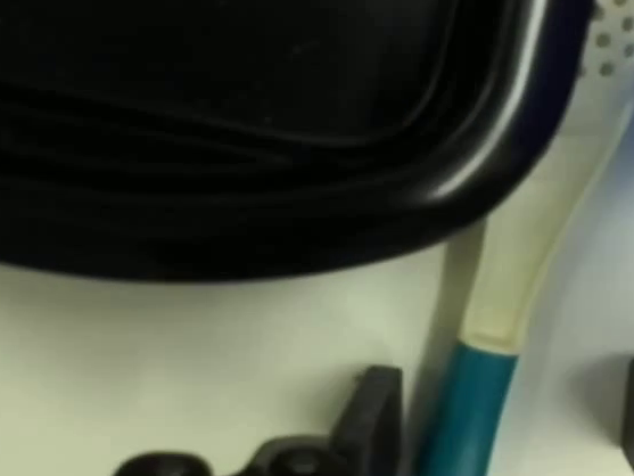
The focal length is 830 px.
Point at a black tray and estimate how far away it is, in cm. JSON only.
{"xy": [188, 84], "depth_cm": 15.4}
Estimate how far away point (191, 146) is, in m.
0.152
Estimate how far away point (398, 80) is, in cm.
15.8
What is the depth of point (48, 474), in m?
0.171
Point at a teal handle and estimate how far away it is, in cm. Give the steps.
Pixel: (480, 371)
Opposite edges: (425, 441), (489, 456)
Size in pixels = √((489 - 425)² + (456 - 441)²) = 66 px
Real size ≈ 1.3 cm
Distance = focal length · real size / size in pixels = 830 · 1.3 / 66 = 16.3 cm
